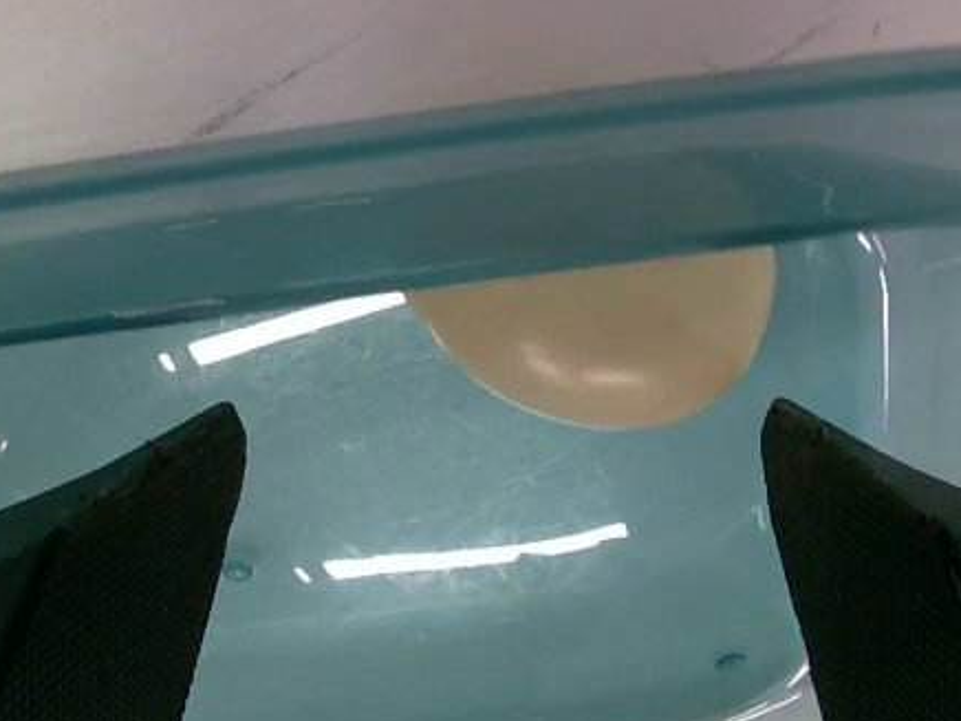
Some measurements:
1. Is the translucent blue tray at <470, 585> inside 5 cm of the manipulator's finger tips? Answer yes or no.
no
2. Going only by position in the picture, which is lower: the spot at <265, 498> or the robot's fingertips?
the spot at <265, 498>
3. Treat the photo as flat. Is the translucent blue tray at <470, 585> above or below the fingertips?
below
